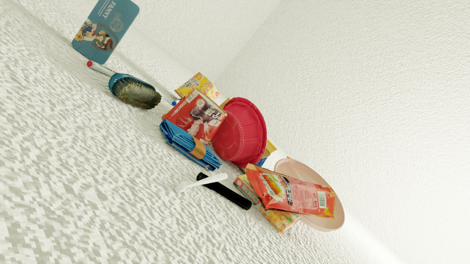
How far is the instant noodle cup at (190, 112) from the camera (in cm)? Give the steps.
Edge pixels: (174, 105), (216, 132)
Real span ≈ 12.3 cm
Span in the image = √((216 - 174)² + (132 - 105)²) = 50 px
Focal length ≈ 340 px
Depth = focal length × real span / span in the image = 340 × 12.3 / 50 = 83.6 cm
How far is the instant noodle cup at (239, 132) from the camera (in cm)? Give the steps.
Edge pixels: (238, 97), (239, 167)
Real span ≈ 18.8 cm
Span in the image = √((239 - 238)² + (167 - 97)²) = 70 px
Depth = focal length × real span / span in the image = 340 × 18.8 / 70 = 91.3 cm
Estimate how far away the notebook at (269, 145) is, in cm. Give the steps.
Edge pixels: (225, 100), (270, 154)
Real span ≈ 21.3 cm
Span in the image = √((270 - 225)² + (154 - 100)²) = 70 px
Depth = focal length × real span / span in the image = 340 × 21.3 / 70 = 103.5 cm
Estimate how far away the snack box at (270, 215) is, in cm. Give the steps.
Edge pixels: (239, 175), (291, 226)
Real span ≈ 16.5 cm
Span in the image = √((291 - 239)² + (226 - 175)²) = 73 px
Depth = focal length × real span / span in the image = 340 × 16.5 / 73 = 76.8 cm
